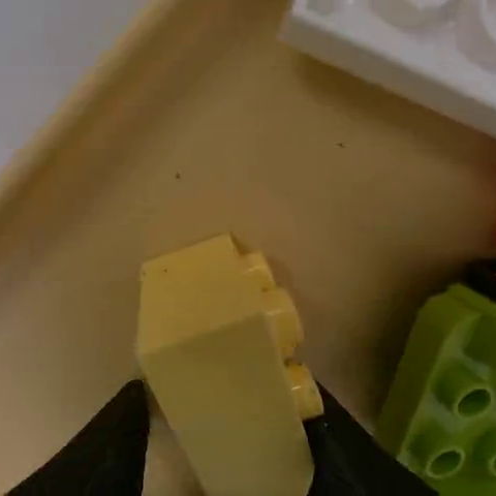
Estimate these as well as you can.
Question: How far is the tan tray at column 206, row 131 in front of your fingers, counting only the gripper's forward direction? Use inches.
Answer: Close to 0.3 inches.

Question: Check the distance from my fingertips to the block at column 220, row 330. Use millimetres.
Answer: 41 millimetres away.

